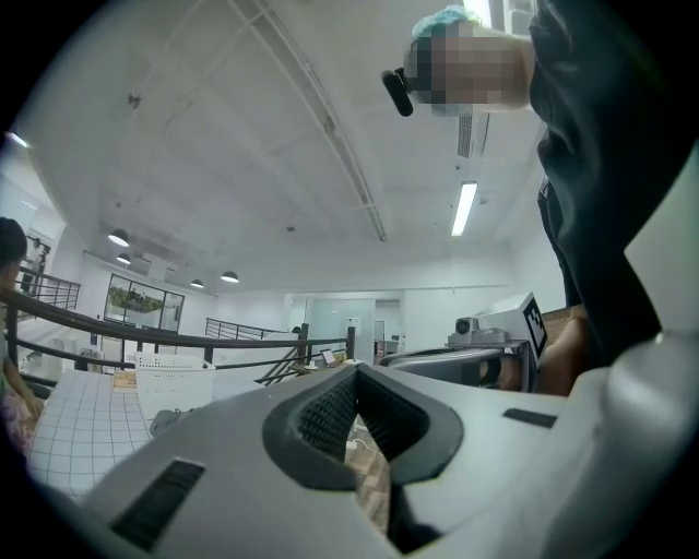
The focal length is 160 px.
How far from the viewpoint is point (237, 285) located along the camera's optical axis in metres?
5.474

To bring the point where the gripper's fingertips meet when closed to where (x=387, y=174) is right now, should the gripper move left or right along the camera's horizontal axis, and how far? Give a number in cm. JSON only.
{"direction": "right", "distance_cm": 59.4}

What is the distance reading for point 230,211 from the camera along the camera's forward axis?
3.434m

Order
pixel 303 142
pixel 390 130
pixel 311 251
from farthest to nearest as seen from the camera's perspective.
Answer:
1. pixel 311 251
2. pixel 303 142
3. pixel 390 130

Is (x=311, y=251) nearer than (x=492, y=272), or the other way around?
(x=492, y=272)

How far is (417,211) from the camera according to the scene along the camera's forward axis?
10.360 feet

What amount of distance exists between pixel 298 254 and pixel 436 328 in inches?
167.25

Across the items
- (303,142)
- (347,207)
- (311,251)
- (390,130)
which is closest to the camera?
(390,130)

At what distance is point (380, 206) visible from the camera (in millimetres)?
3018

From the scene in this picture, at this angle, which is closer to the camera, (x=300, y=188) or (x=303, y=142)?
(x=303, y=142)

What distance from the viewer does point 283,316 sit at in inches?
198.59

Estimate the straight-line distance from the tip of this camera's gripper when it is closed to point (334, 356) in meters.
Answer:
2.552

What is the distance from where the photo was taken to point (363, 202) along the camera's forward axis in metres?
2.964

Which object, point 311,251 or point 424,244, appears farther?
point 311,251

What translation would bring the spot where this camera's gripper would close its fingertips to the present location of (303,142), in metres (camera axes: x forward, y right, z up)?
(1.883, -0.713, 2.122)

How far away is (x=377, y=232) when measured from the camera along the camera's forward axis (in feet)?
12.551

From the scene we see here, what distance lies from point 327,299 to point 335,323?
0.976 metres

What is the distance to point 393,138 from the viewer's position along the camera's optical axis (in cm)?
176.5

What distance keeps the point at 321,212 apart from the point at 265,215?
1455 millimetres

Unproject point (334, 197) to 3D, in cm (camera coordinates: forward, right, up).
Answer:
(312.4, -31.4, 169.3)

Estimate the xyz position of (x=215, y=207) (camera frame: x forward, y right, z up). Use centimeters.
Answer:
(327.2, -338.3, 182.6)

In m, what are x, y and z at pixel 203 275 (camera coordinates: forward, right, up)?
(5.623, -6.193, 0.199)

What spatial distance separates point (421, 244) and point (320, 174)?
2790mm

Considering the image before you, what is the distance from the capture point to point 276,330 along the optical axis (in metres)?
5.004

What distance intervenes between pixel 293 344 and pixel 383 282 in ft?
8.563

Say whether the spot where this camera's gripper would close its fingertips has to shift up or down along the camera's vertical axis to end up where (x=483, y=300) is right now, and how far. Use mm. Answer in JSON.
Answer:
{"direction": "down", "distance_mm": 405}

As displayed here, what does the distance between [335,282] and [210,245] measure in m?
4.671
